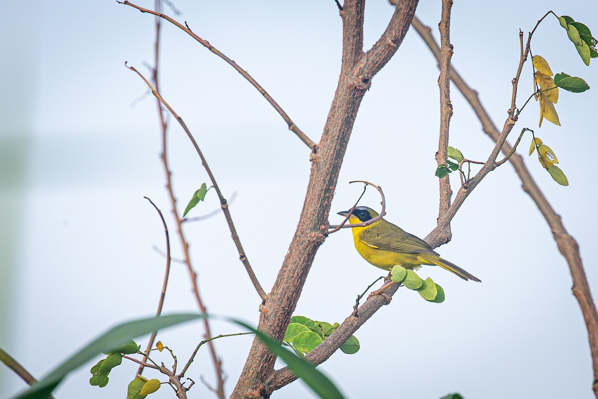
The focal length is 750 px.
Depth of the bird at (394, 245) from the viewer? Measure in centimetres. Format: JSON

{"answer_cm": 60.5}

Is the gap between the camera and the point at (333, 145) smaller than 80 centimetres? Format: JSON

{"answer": true}

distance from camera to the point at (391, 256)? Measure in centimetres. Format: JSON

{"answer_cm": 60.1}

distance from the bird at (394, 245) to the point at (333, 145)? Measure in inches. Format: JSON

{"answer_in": 10.9}

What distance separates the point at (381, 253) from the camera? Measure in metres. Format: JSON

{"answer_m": 0.610}

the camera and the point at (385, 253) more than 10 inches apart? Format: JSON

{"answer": true}

